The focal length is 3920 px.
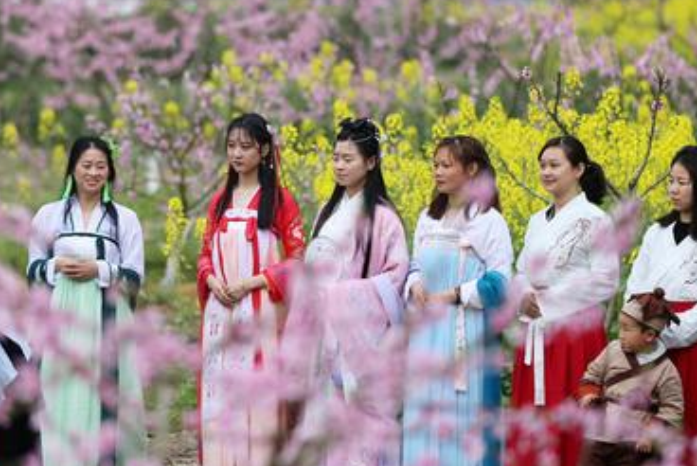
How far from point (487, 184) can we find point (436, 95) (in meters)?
12.2

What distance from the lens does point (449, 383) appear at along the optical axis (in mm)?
15353

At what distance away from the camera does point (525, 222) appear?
2043 cm

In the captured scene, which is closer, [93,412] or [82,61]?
[93,412]

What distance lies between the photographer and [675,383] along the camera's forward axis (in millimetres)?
14539

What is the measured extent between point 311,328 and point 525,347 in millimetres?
7924

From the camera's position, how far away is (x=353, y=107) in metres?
30.8

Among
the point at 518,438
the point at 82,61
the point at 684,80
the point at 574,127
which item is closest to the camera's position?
the point at 518,438

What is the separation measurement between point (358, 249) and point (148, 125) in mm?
12436

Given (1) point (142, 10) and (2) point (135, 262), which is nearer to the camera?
(2) point (135, 262)

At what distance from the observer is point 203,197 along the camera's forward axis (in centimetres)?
2705

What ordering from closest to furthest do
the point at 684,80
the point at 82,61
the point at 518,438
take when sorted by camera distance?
1. the point at 518,438
2. the point at 684,80
3. the point at 82,61

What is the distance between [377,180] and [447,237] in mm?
625

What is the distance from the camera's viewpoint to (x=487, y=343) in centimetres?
1513

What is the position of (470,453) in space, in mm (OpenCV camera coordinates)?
(238, 430, 7640)

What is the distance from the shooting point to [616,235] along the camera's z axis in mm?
7699

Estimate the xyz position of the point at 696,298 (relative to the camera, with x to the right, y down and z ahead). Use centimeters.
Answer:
(131, 25, 1476)

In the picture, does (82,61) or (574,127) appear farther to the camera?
(82,61)

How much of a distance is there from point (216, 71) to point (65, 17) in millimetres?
12509

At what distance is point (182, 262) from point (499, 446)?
36.5ft

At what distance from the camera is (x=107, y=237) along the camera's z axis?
16.8 m

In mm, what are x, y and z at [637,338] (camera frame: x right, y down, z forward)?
(1069, 389, 14536)

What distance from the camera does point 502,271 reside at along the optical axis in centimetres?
1525
